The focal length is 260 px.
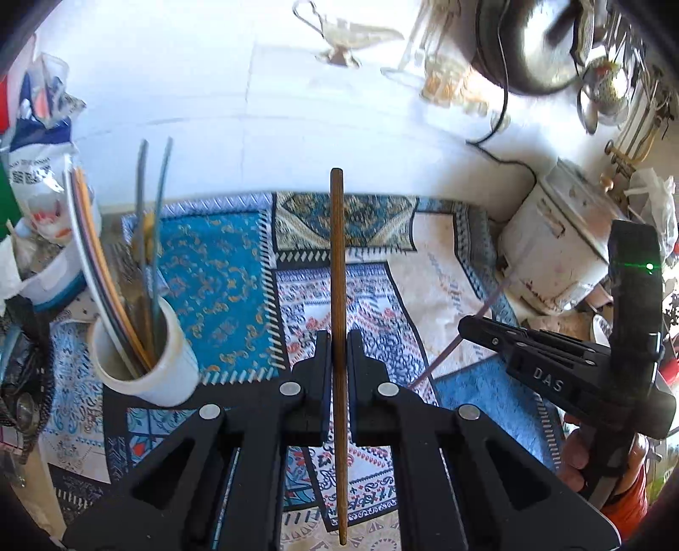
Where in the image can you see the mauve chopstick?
[445,352]

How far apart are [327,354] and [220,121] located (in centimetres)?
30.4

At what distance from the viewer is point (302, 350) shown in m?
0.28

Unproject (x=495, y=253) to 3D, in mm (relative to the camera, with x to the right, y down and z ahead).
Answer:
(305, -39, 450)

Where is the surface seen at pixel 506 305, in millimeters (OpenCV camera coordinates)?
(318, 62, 426)

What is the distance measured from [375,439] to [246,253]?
0.33m

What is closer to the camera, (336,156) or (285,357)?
(285,357)

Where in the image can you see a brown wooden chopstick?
[337,262]

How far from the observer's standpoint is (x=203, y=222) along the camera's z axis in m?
0.35

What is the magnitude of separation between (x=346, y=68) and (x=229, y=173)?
0.21 meters

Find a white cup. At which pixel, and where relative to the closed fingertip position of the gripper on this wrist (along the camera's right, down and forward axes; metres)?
(146, 360), offset (-0.181, 0.047, 0.054)

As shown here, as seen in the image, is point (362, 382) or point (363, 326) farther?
point (363, 326)

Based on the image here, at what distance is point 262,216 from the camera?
376mm

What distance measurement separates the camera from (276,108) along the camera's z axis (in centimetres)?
26.5

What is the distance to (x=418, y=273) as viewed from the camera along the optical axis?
40.6 cm

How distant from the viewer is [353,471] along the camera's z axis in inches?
8.36

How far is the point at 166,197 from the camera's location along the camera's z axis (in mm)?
310

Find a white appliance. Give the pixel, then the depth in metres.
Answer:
(556,250), 0.345 metres

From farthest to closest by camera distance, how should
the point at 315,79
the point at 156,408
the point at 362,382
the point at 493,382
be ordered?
1. the point at 493,382
2. the point at 315,79
3. the point at 156,408
4. the point at 362,382

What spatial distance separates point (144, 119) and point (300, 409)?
14.04 inches

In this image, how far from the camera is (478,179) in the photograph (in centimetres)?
42.4
